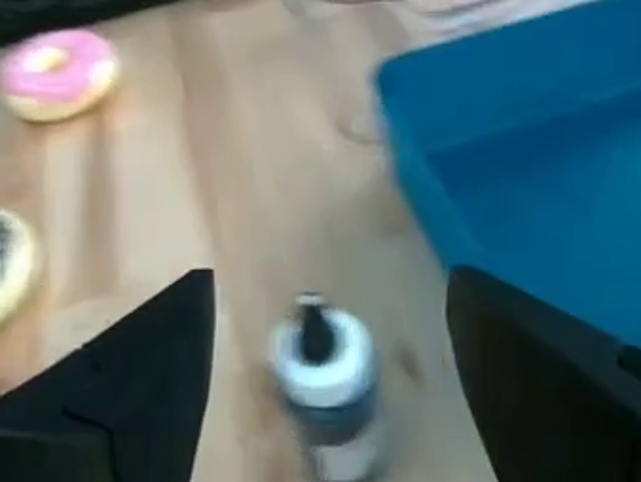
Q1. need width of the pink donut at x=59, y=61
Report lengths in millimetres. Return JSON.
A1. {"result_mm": 82}

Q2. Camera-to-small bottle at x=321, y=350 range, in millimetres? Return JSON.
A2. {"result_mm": 181}

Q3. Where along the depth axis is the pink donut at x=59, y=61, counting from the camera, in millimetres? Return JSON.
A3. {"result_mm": 442}

